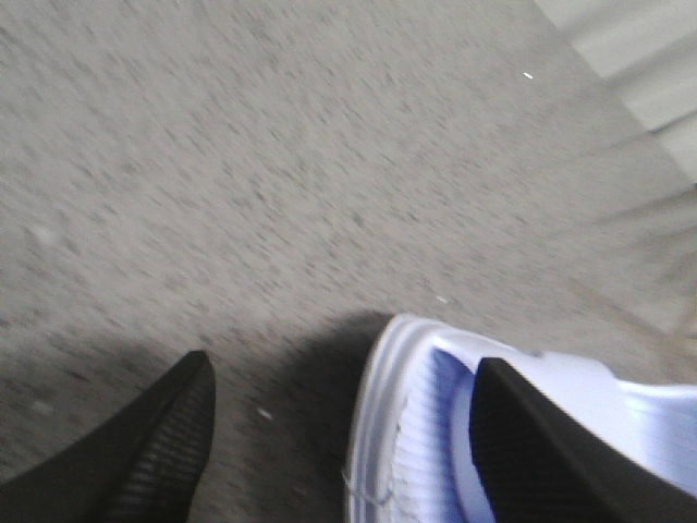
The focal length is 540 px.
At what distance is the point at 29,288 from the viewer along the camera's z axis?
131 mm

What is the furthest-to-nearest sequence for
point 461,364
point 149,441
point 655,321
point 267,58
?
point 655,321 > point 267,58 > point 461,364 > point 149,441

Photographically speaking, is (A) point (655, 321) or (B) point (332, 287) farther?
(A) point (655, 321)

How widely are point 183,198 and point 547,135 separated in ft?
1.032

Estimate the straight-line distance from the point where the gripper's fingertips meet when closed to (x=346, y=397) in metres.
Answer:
0.078

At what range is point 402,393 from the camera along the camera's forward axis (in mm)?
154

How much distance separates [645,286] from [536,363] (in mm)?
296

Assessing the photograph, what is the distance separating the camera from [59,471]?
0.227ft

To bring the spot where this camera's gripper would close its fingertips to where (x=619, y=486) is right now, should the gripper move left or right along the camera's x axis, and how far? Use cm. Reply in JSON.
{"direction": "right", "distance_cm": 3.5}

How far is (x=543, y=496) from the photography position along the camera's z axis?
0.082 m

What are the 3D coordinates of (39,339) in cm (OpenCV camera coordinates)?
(-7.4, 2.4, 12.9)

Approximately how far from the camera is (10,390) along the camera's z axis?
4.80 inches

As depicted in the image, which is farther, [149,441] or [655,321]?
[655,321]

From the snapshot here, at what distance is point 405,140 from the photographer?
26.6 centimetres

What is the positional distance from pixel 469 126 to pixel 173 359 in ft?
0.753

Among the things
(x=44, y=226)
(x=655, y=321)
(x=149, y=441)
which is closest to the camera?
(x=149, y=441)

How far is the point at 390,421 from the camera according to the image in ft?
0.482

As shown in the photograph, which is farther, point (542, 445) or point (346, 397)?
point (346, 397)

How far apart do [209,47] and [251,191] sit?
5.4cm

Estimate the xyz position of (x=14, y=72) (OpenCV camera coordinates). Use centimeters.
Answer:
(-8.8, -4.4, 14.3)

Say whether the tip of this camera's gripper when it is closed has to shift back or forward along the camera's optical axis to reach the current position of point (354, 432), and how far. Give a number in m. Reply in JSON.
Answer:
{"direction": "forward", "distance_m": 0.031}

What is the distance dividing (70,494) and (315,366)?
12.3cm

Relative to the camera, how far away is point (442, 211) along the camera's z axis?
0.270 m

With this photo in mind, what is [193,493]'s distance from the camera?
0.320ft

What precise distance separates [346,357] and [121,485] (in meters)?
0.133

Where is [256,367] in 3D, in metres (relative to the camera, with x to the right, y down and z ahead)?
(-0.029, 0.040, 0.168)

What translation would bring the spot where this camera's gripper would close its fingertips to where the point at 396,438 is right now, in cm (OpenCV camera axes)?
(1.3, 2.1, 3.0)
